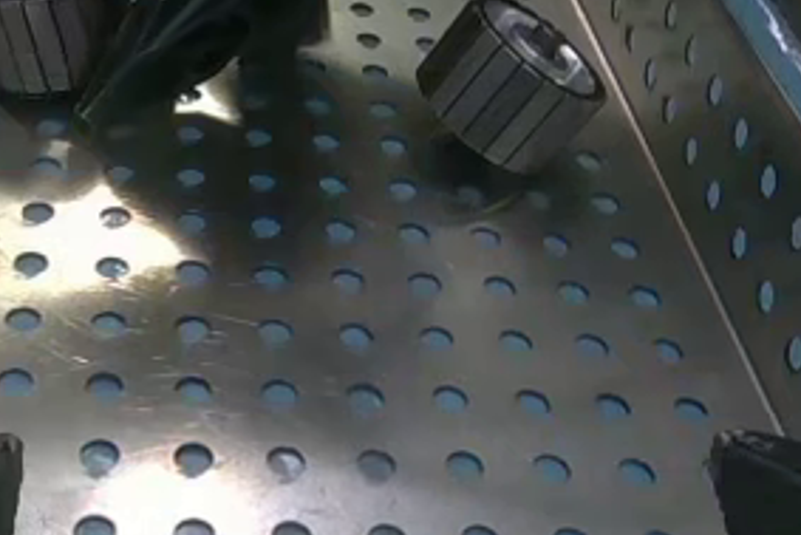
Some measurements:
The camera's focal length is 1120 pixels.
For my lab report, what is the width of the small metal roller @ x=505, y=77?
3.4 centimetres.

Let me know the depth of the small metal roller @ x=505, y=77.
22.3 centimetres.

